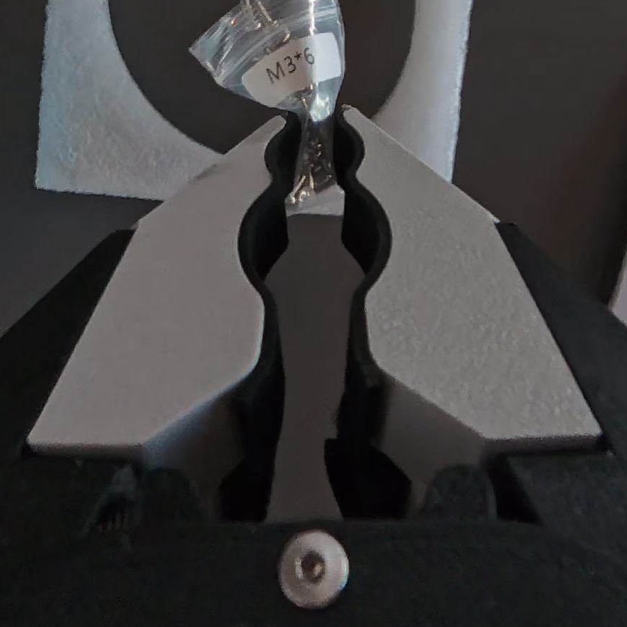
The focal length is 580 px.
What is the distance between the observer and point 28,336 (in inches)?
3.18

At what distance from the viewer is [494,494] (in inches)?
2.58

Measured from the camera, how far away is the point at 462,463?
7.1 centimetres

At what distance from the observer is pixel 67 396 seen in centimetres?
7.4

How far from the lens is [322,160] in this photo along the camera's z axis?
128 millimetres
